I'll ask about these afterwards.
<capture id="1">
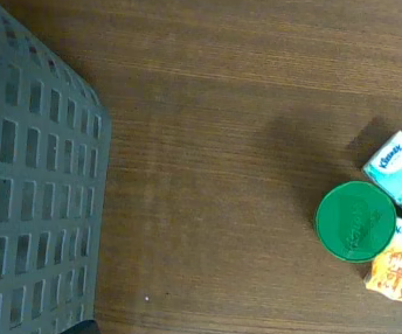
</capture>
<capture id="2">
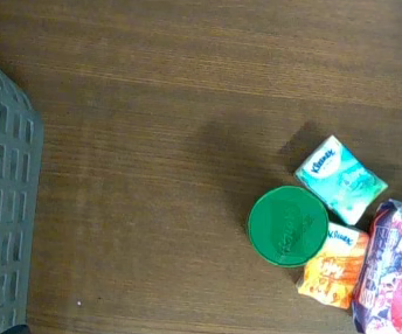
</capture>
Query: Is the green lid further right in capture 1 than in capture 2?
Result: yes
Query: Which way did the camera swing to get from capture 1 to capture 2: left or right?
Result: right
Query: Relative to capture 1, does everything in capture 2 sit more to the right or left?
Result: left
